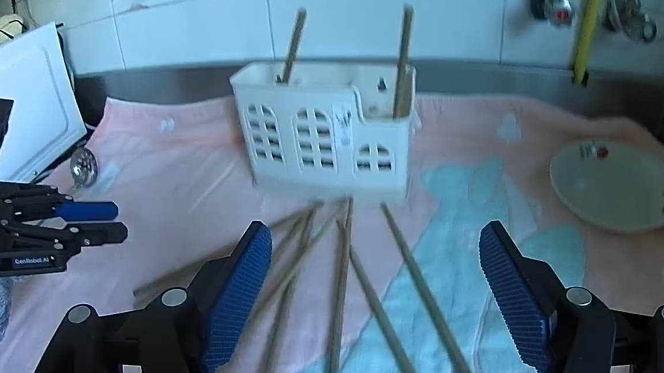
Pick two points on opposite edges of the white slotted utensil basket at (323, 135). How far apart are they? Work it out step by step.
Actual size ≈ 15.3 cm
Opposite edges: (320, 197), (323, 62)
Size in the image = √((323 − 320)² + (197 − 62)²) = 135 px
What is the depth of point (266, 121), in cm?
36.9
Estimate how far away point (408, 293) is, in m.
0.289
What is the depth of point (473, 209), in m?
0.383
